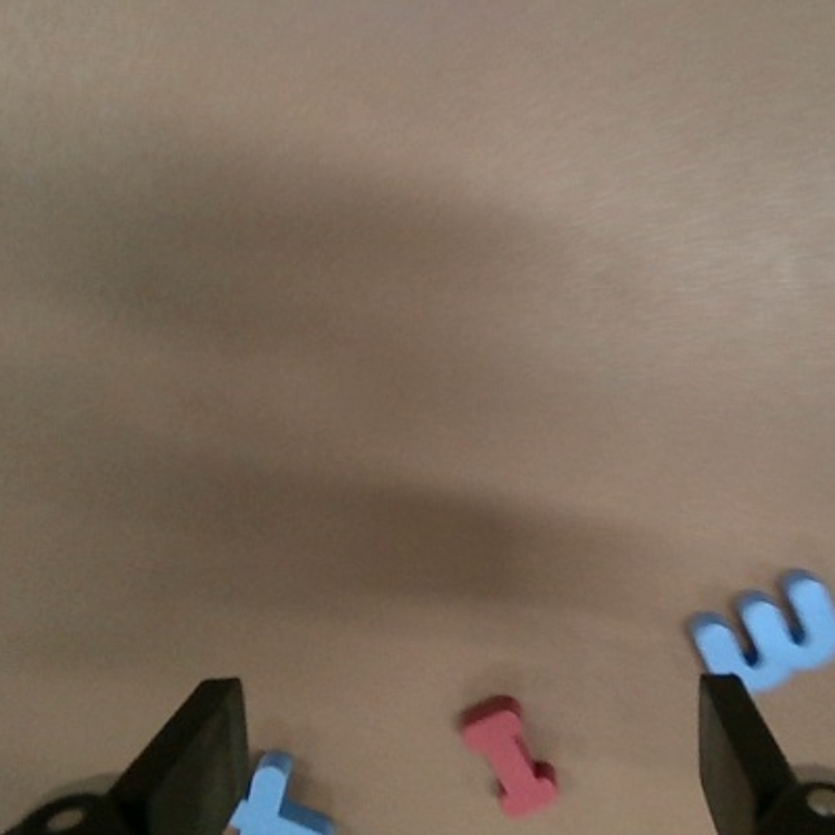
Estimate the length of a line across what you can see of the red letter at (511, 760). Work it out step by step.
Actual span ≈ 3.7 cm
Edge pixels: (480, 701), (538, 810)
Apparent span = √((538 - 480)² + (810 - 701)²) = 123 px
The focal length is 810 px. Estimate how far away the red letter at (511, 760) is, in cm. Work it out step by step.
Distance from the camera = focal length × actual span / apparent span = 810 × 3.7 / 123 = 24.4 cm
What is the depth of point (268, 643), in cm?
22.7
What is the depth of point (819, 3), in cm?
20.0
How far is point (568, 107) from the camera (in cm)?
20.2
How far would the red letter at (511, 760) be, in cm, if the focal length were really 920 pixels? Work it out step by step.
Distance from the camera = focal length × actual span / apparent span = 920 × 3.7 / 123 = 27.7 cm
